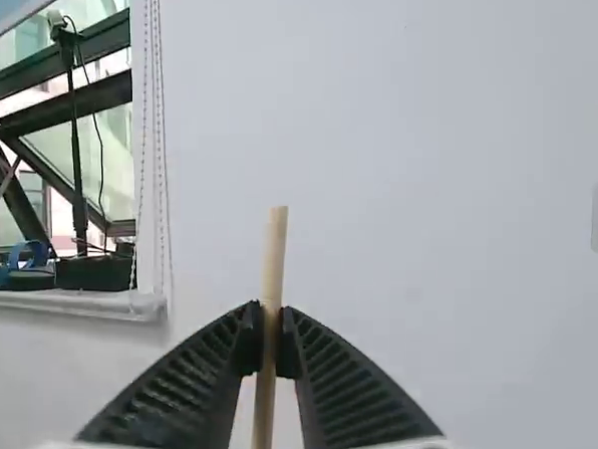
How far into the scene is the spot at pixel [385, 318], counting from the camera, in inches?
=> 19.0 in
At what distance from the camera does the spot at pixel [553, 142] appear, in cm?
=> 38.9 cm
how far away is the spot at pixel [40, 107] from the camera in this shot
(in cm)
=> 129.5 cm
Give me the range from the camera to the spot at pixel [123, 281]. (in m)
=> 0.730 m
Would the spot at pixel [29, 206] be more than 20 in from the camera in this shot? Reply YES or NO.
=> YES
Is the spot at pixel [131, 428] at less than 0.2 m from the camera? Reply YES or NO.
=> YES
